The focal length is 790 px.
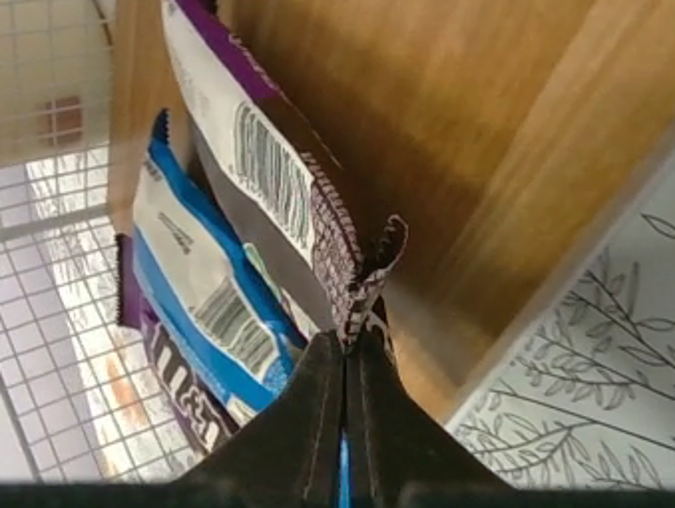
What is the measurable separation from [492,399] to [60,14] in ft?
0.80

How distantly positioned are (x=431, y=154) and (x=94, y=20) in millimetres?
222

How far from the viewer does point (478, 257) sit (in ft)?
0.49

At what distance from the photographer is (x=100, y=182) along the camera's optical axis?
37.3 cm

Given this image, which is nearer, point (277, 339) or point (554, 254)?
point (554, 254)

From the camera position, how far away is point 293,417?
0.325ft

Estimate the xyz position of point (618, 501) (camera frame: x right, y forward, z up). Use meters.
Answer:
(0.012, 0.033, -0.011)

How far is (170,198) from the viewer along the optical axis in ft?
0.77

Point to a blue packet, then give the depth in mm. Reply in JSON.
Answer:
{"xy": [194, 281], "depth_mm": 234}

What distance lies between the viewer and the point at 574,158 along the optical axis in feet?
0.40

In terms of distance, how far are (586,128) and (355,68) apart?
0.06m

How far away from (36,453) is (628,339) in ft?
2.06

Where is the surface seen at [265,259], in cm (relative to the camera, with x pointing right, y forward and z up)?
(-1.8, 20.3, -0.2)

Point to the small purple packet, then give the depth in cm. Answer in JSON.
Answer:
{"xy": [245, 140], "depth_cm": 17.9}

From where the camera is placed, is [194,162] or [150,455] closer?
[194,162]

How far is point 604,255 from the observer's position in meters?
0.14

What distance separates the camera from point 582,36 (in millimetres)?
115

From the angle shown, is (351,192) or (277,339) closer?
(351,192)

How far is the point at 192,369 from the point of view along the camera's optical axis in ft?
0.86
